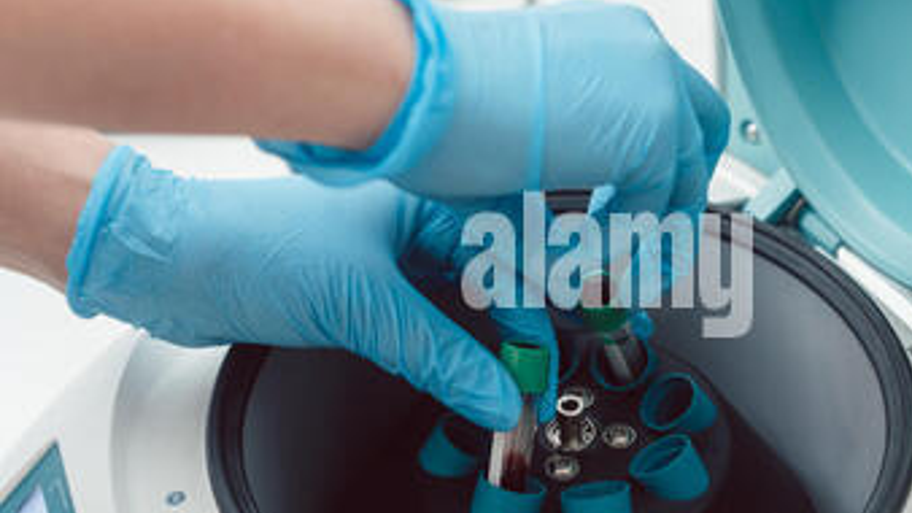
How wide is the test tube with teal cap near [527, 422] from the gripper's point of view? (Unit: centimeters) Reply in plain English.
It's about 1.8 cm across.
